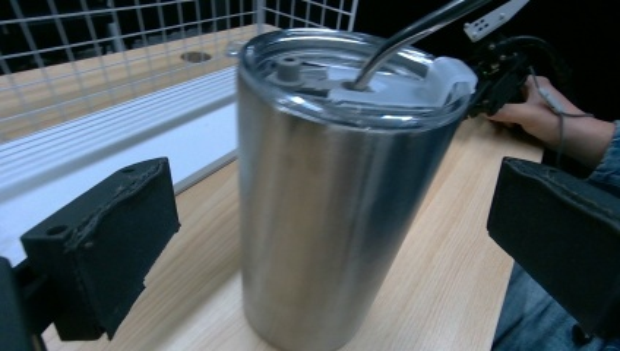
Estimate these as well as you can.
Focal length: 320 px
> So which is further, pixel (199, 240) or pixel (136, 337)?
pixel (199, 240)
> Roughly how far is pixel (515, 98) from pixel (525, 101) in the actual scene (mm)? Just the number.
13
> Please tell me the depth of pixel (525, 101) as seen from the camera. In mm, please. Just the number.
427
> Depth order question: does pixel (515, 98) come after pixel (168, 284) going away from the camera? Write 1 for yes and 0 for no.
1
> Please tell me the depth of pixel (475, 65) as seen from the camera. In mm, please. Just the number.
416
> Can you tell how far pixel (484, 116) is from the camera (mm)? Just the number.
487
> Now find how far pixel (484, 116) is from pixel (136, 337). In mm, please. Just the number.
514
